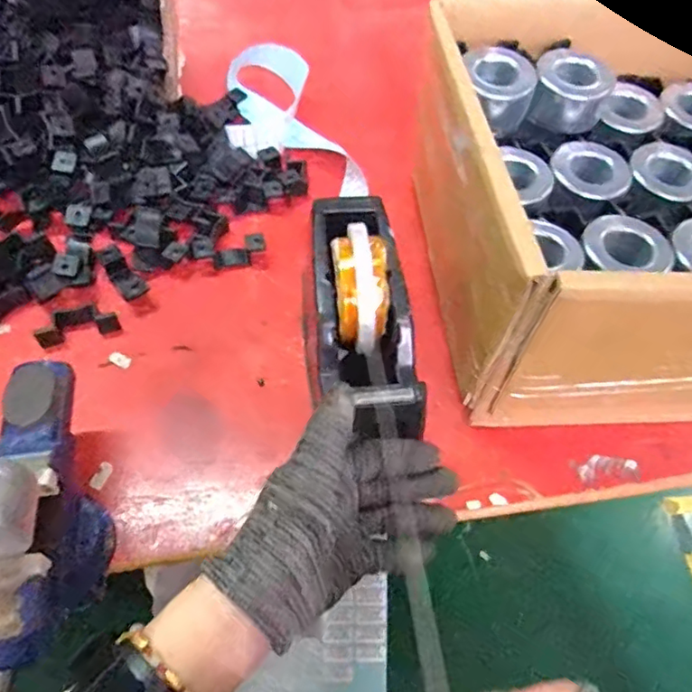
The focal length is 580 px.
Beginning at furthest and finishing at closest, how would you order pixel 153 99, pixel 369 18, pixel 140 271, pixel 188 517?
pixel 369 18 > pixel 153 99 > pixel 140 271 > pixel 188 517

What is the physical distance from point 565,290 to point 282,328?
260mm

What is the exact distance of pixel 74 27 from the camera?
546 mm

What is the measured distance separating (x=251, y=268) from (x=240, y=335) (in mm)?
76

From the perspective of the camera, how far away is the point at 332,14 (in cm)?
82.2

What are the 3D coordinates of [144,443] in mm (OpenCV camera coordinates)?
(-151, 73, 433)

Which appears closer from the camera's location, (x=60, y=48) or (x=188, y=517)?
(x=188, y=517)

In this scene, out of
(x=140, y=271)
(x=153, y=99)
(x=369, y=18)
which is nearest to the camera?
(x=140, y=271)

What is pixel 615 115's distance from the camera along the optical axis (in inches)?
19.15

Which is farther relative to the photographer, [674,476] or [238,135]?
[238,135]

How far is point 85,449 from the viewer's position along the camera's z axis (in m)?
0.426

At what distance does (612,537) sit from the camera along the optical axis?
3.983 ft

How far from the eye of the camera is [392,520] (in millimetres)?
353

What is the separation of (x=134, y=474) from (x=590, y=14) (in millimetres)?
527

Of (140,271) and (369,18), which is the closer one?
(140,271)

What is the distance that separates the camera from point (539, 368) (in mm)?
373

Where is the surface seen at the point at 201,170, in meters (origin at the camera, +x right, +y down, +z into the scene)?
(-0.141, -0.171, 0.563)

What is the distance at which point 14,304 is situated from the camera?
1.610ft

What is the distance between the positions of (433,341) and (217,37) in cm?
51.1

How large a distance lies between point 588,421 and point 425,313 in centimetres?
15.7

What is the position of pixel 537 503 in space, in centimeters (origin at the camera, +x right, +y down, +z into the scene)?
(14.0, 11.5, 42.1)

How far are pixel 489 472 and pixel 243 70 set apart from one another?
20.51 inches

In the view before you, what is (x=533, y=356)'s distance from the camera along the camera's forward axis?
36.2cm
